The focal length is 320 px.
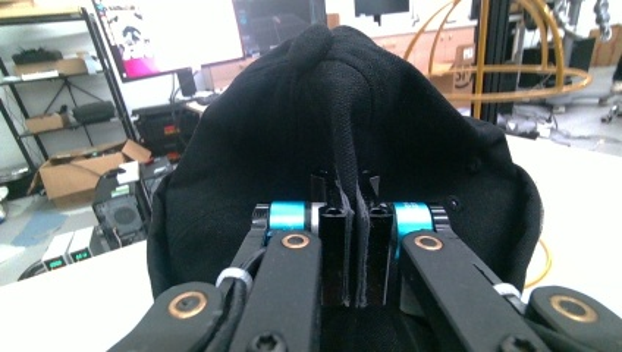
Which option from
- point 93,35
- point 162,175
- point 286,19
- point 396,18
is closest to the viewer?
point 162,175

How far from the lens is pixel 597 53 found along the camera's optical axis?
3.338m

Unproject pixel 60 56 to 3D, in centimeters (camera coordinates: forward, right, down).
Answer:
(243.3, -192.8, -92.0)

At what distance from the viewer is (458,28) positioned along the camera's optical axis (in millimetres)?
3094

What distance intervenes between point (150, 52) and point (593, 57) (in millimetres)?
4245

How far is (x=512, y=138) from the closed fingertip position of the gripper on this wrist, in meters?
0.658

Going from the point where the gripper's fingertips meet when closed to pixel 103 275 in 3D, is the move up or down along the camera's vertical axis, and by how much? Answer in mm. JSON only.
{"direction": "down", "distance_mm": 112}

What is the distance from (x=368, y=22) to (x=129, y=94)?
2.291m

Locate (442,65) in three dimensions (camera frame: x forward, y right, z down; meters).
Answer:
(2.860, 1.180, -0.998)

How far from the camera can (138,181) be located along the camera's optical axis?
1.454 m

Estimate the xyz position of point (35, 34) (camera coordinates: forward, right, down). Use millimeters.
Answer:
(2384, -2073, -1066)

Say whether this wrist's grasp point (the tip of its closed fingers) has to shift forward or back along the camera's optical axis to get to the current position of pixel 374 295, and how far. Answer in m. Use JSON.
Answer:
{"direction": "back", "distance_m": 0.029}

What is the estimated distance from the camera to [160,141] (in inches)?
103.77

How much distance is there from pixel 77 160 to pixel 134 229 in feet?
3.892

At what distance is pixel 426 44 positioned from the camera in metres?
3.013

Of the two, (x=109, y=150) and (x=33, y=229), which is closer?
(x=33, y=229)

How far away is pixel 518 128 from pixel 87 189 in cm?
329.5

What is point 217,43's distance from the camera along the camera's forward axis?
5.295 ft

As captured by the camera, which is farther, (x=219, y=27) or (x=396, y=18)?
(x=396, y=18)

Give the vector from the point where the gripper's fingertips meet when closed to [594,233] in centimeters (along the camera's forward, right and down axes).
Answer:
(23.3, 30.2, 5.6)

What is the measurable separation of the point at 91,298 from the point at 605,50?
470.0cm

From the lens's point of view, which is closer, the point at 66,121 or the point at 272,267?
the point at 272,267

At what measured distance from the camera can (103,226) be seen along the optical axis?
1.330 m

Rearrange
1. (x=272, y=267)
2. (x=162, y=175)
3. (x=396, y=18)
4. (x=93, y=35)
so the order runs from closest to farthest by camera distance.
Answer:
(x=272, y=267)
(x=162, y=175)
(x=93, y=35)
(x=396, y=18)

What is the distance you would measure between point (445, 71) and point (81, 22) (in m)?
2.943

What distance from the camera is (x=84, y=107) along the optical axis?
2417mm

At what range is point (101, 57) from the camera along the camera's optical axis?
2390mm
